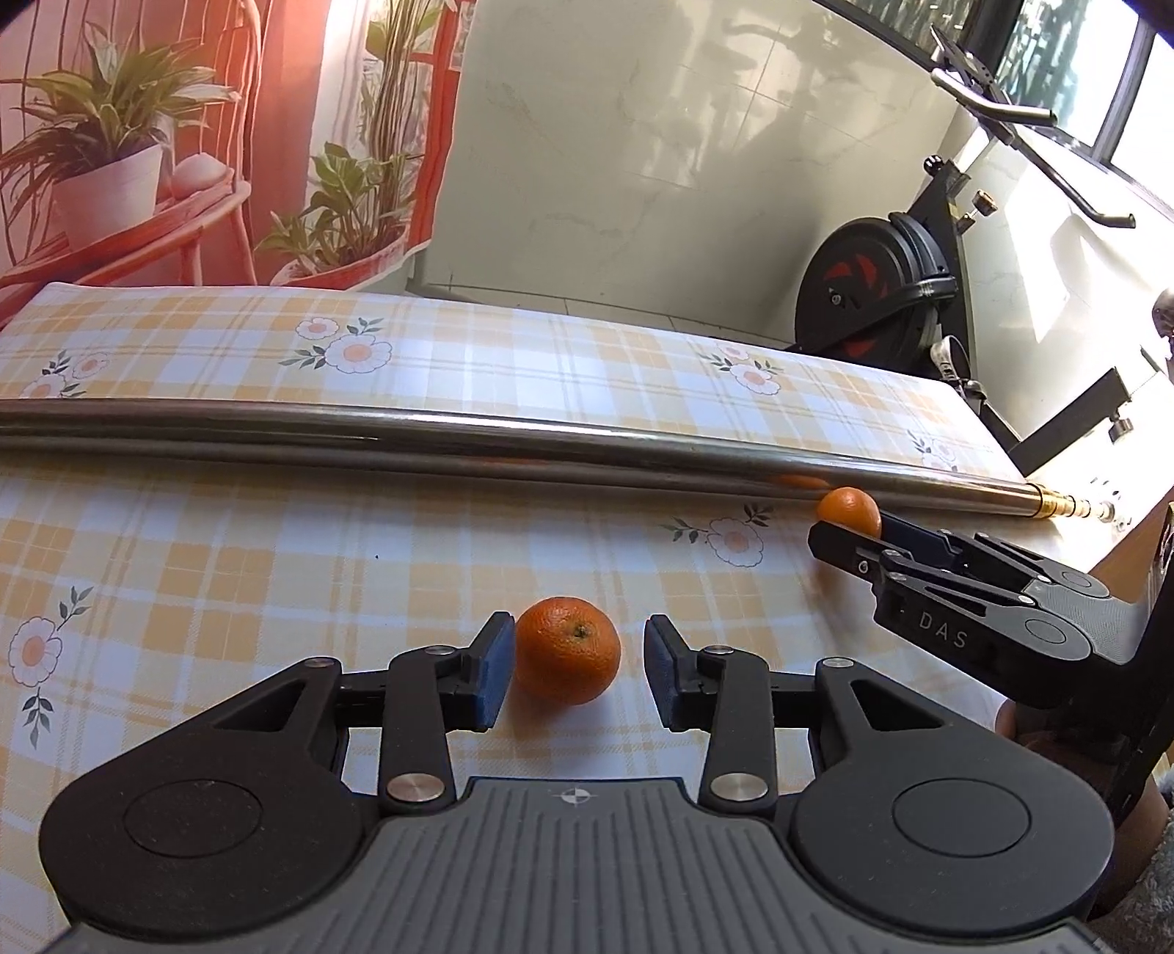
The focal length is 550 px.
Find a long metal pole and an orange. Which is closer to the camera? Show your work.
Long metal pole: pixel (323, 435), depth ≈ 21.4 cm
Orange: pixel (564, 641), depth ≈ 17.1 cm
Depths: 17.1 < 21.4
Answer: orange
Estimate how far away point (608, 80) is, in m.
0.950
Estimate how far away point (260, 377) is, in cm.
25.7
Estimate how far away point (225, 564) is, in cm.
18.4
